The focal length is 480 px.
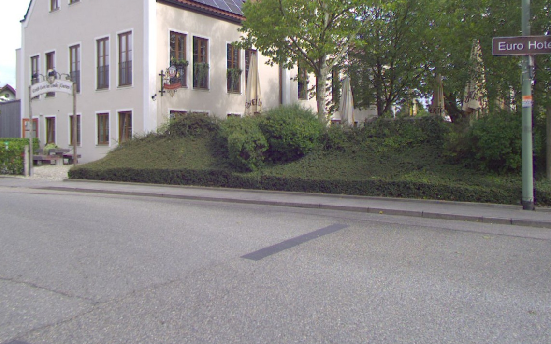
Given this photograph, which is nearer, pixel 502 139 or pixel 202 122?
pixel 502 139

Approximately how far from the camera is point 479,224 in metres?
8.77

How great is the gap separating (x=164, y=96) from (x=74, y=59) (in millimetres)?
6872

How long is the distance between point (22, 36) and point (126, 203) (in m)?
21.2

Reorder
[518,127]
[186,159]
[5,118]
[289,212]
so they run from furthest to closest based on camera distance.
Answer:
[5,118] → [186,159] → [518,127] → [289,212]

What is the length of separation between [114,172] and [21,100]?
53.8 ft

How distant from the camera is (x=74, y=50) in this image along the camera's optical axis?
23.4m

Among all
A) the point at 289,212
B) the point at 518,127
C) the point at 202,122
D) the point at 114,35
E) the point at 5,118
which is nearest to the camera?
the point at 289,212

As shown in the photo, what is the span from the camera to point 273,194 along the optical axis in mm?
11562

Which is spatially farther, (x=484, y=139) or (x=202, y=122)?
(x=202, y=122)

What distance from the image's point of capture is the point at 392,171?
11.3m

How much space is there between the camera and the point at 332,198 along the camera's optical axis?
435 inches

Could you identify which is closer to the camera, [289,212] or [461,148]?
[289,212]

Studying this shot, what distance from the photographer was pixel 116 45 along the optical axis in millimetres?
20758

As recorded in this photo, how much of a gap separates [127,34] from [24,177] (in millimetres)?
10166

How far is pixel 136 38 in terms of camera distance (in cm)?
1995

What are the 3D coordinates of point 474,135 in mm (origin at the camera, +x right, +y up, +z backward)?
(4222, 790, -10973)

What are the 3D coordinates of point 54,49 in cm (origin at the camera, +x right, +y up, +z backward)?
(-1182, 627, -2402)

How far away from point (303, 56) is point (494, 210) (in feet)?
32.9

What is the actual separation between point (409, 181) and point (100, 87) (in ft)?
52.7

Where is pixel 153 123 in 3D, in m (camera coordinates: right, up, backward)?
(-5.19, 1.98, -19.81)

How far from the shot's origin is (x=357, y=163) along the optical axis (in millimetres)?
11836

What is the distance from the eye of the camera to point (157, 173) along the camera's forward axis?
1335 cm
